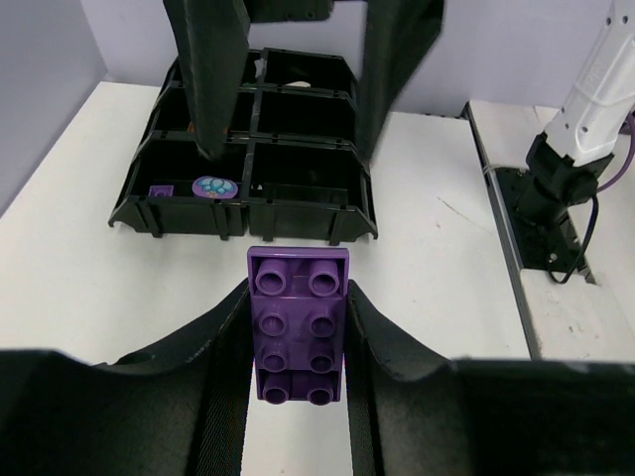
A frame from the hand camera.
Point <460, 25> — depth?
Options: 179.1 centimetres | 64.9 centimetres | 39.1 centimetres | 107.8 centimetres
64.9 centimetres

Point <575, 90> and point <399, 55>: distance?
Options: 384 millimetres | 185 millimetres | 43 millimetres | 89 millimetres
384 millimetres

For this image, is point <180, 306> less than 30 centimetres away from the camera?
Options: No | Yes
No

